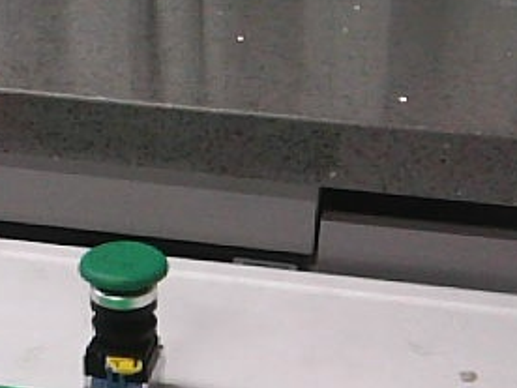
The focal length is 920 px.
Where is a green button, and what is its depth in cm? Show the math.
Position in the image: (124, 267)
Endpoints: (79, 268), (167, 268)
Size in the image = 167 - 79 = 88 px
Actual size ≈ 3.7 cm
Distance from the camera = focal length × actual size / size in the image = 920 × 3.7 / 88 = 38.7 cm
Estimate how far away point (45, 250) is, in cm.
57.0
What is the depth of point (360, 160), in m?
0.506
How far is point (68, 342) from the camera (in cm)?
47.9
